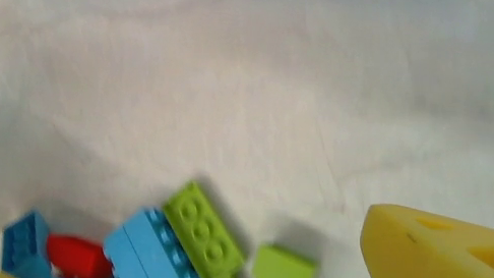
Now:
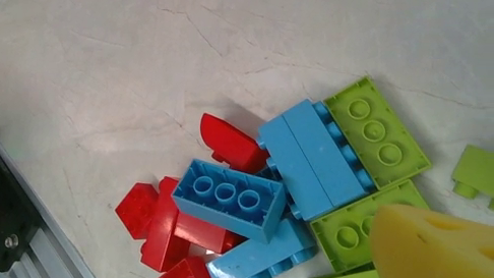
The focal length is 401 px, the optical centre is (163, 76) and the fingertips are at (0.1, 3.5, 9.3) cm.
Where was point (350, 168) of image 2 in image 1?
[176, 274]
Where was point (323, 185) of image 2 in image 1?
out of view
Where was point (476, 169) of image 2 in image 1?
[266, 266]
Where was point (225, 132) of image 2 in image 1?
[73, 249]
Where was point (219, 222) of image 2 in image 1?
out of view
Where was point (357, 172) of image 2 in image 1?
[182, 277]
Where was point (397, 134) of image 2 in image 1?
[219, 233]
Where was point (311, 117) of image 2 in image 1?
[146, 227]
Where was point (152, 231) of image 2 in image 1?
out of view
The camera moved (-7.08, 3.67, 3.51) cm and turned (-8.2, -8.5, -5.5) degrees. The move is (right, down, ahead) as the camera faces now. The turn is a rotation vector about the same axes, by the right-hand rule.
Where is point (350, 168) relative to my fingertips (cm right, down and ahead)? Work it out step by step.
Match in image 1: (176, 274)
Lens distortion: small
With the camera's turn undone = (176, 274) rotated by (8.2, 8.5, 5.5) degrees = (218, 212)
Parallax in x = 218 - 350 = -132 px
Pixels from centre = 218 - 163 = 55 px
Depth = (focal length * move right - pixels from centre * move ahead) / parallax = (401 * (-7.08) - 55 * 3.51) / (-132) = (-2839.08 - 193.05) / (-132) = -3032.13 / (-132) = 23.0 cm
Right of the camera = (x - centre x) * depth / focal length = (350 - 163) * 23.0 / 401 = 10.7 cm
Down from the camera = (y - centre y) * depth / focal length = (168 - 76) * 23.0 / 401 = 5.3 cm
Offset = (right, down, depth) - fingertips = (10.7, 5.3, 23.0) - (0.1, 3.5, 9.3) = (10.6, 1.8, 13.7) cm
Between the fingers? no
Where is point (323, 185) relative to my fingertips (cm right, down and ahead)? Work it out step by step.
Match in image 1: out of view, so can't triangulate
Depth ~ 23.2 cm
Right of the camera = (x - centre x) * depth / focal length = (323 - 163) * 23.2 / 401 = 9.3 cm
Down from the camera = (y - centre y) * depth / focal length = (185 - 76) * 23.2 / 401 = 6.3 cm
Offset = (right, down, depth) - fingertips = (9.3, 6.3, 23.2) - (0.1, 3.5, 9.3) = (9.2, 2.8, 13.9) cm
Between the fingers? no
